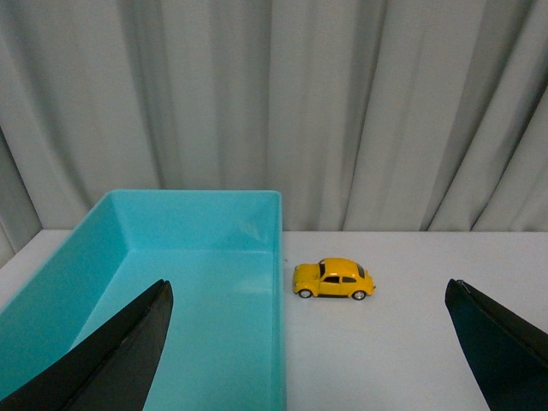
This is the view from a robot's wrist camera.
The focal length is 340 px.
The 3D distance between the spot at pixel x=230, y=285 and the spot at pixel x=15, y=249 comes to 34.1 cm.
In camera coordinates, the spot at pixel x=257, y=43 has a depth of 41.7 cm.
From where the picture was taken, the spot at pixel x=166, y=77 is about 43.5 cm away.
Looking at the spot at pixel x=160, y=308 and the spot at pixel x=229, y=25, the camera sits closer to the spot at pixel x=160, y=308.
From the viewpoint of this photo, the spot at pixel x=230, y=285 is 45.5 cm away.
